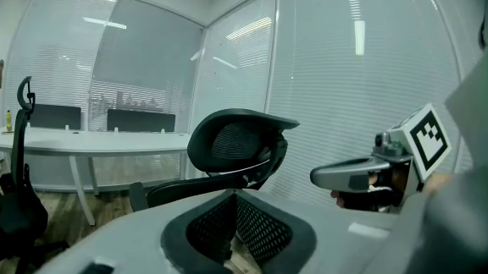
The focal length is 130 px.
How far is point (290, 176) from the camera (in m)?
0.765
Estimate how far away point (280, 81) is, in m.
0.847
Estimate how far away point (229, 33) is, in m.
1.270
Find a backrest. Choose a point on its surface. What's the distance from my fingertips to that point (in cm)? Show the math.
Where the fingertips would meet: pixel (243, 186), depth ≈ 11.0 cm
Backrest: pixel (232, 139), depth ≈ 28.6 cm
Ahead = object depth - fingertip depth = 28.6 - 11.0 = 17.6 cm
Right of the fingertips ≈ -1.2 cm
Down from the fingertips ≈ -2.7 cm
Distance = √(ahead² + right² + down²) = √(17.6² + (-1.2)² + (-2.7)²) = 17.8 cm
